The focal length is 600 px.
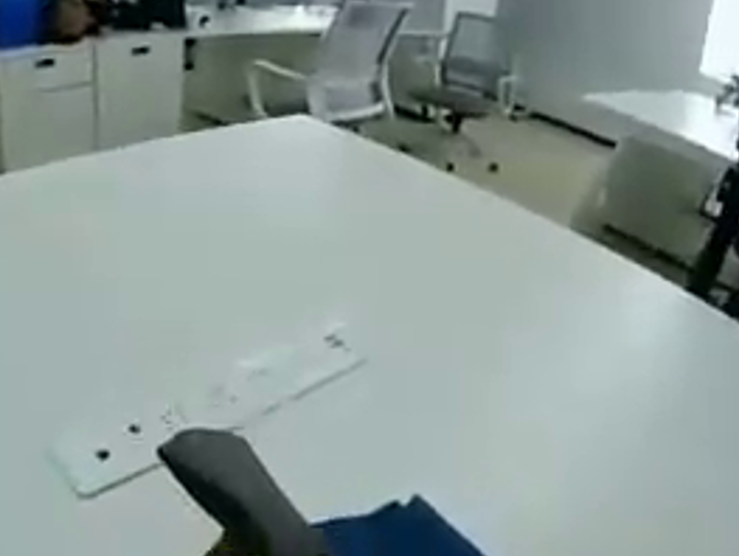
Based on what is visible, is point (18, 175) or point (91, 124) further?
point (91, 124)

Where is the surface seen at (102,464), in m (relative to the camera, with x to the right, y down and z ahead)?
(-0.178, 0.127, 0.358)

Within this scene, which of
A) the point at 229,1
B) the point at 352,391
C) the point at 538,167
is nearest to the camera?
the point at 352,391

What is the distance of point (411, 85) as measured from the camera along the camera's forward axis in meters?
3.558

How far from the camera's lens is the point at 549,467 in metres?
0.427

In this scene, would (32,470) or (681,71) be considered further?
(681,71)

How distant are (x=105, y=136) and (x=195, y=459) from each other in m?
2.336

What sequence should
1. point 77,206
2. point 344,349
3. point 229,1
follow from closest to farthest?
point 344,349
point 77,206
point 229,1

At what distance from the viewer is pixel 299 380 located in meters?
0.473

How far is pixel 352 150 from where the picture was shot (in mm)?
1015

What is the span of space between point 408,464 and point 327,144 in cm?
72.1

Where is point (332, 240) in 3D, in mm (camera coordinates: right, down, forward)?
(-43, -45, 702)

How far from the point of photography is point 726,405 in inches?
20.82

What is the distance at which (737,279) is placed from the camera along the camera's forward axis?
6.605ft

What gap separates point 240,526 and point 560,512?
33.9 cm

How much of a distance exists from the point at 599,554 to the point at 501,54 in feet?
11.502

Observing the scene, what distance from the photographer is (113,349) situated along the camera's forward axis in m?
0.466

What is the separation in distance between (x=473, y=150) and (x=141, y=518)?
12.230ft

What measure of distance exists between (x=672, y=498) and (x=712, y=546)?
5.5cm

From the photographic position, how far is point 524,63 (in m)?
4.824

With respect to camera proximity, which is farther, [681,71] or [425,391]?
[681,71]

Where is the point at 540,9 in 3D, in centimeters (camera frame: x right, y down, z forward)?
(150.9, -225.5, 453.4)

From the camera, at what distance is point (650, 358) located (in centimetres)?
58.3
